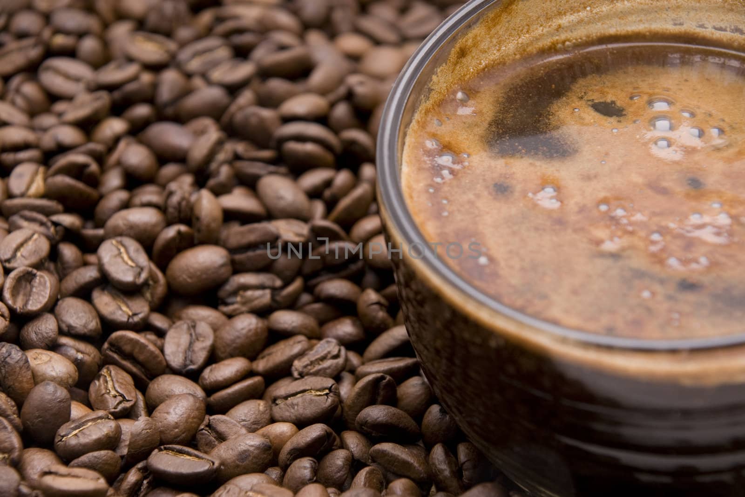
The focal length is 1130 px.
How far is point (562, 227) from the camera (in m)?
0.160
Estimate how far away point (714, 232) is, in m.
0.157
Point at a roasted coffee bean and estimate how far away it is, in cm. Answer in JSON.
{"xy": [182, 465], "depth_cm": 17.5}
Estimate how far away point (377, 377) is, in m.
0.190
